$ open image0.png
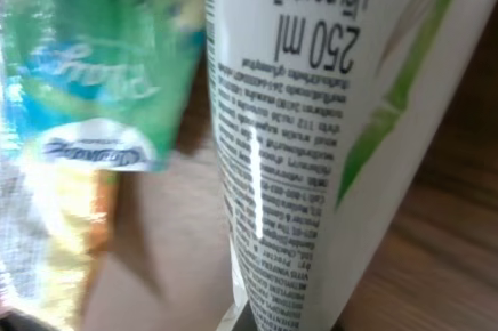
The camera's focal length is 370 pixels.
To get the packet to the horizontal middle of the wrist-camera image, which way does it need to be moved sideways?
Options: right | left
right

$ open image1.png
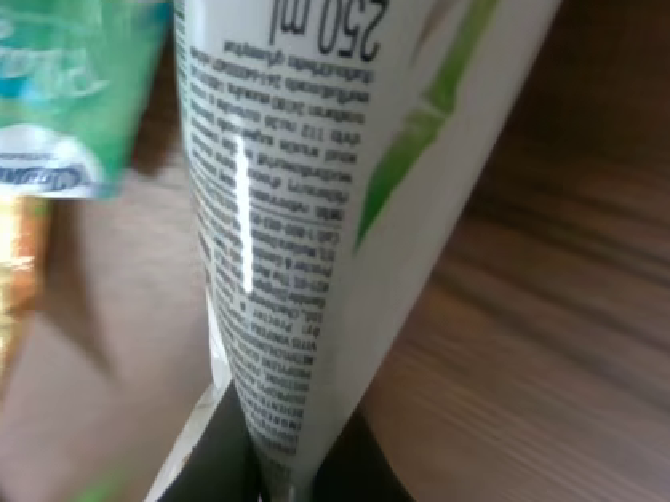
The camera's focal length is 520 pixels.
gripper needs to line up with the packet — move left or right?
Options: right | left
left

